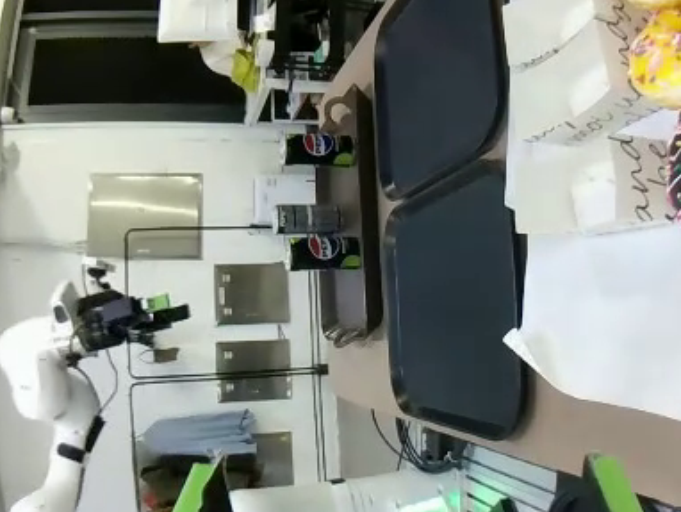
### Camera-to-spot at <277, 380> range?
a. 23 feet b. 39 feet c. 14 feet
c.

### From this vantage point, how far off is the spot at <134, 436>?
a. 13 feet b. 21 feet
a.

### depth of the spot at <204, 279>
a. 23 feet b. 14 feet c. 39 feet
b.

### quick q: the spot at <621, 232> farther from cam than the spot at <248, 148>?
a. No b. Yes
a.

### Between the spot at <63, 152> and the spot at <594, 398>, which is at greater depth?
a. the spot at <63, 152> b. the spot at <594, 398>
a.

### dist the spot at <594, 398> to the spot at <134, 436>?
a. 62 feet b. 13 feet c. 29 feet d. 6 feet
b.

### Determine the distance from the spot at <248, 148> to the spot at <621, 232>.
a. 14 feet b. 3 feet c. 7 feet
a.

